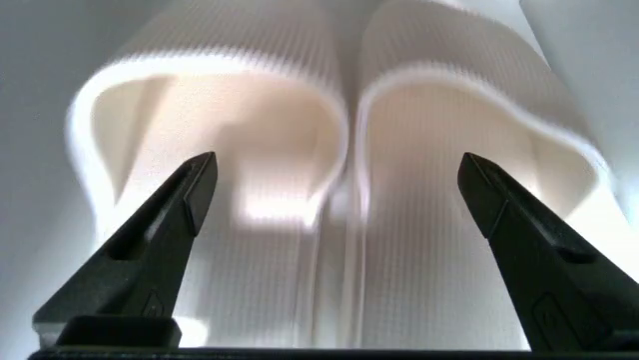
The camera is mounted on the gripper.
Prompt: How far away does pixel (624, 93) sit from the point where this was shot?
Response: About 22.0 centimetres.

